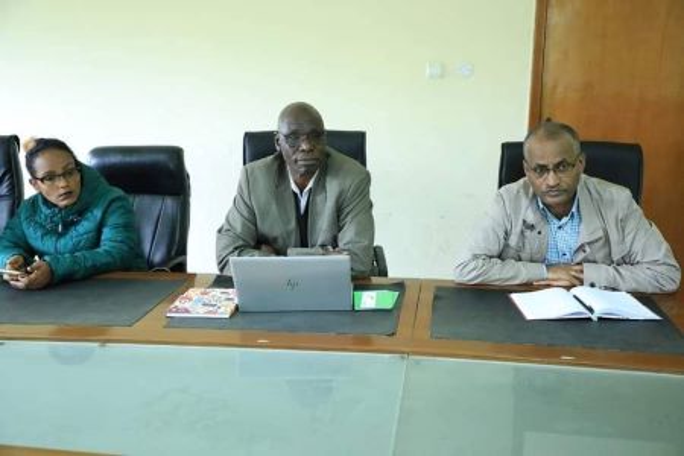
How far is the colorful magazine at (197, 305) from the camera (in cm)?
166.1
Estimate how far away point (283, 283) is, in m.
1.591
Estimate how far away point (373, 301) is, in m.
1.668
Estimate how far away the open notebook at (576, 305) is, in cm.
159.1
